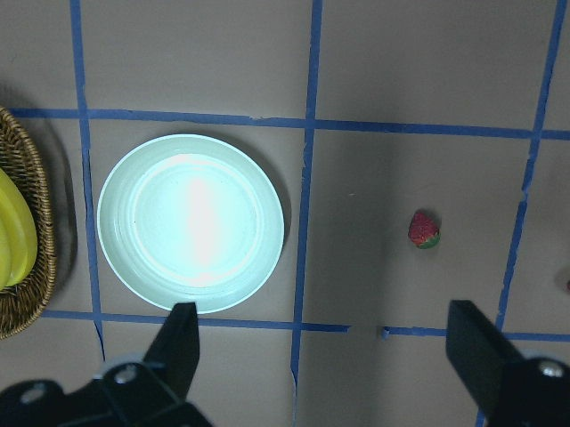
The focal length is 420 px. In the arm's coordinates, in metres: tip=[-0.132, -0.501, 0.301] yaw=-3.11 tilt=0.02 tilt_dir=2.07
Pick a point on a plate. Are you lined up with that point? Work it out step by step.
Plate: pixel (191, 227)
Going straight down, the gripper lands at: (306, 186)
Gap right in the picture: about -0.127 m
Gap up in the picture: about -0.044 m
Picture right, in the arm's axes = (cos(yaw), sin(yaw)) = (cos(-3.11), sin(-3.11)) = (-1.000, -0.032)
Picture up, in the arm's axes = (-sin(yaw), cos(yaw)) = (0.032, -1.000)
Move = gap right * picture right + gap up * picture up = -0.127 * (-1.000, -0.032) + (-0.044) * (0.032, -1.000) = (0.126, 0.048) m
Goal = tip + move = (-0.132, -0.501) + (0.126, 0.048) = (-0.006, -0.453) m
Distance to move = sqrt(0.126^2 + 0.048^2) = 0.135 m
Lined up (within 0.02 m)? 0.135 >= 0.02, so no
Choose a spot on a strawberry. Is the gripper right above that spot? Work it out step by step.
Strawberry: pixel (424, 230)
Going straight down, the gripper lands at: (306, 186)
Gap right in the picture: about 0.124 m
Gap up in the picture: about -0.046 m
Picture right, in the arm's axes = (cos(yaw), sin(yaw)) = (cos(-3.11), sin(-3.11)) = (-1.000, -0.032)
Picture up, in the arm's axes = (-sin(yaw), cos(yaw)) = (0.032, -1.000)
Move = gap right * picture right + gap up * picture up = 0.124 * (-1.000, -0.032) + (-0.046) * (0.032, -1.000) = (-0.125, 0.042) m
Goal = tip + move = (-0.132, -0.501) + (-0.125, 0.042) = (-0.257, -0.459) m
Distance to move = sqrt((-0.125)^2 + 0.042^2) = 0.132 m
Lined up (within 0.02 m)? 0.132 >= 0.02, so no
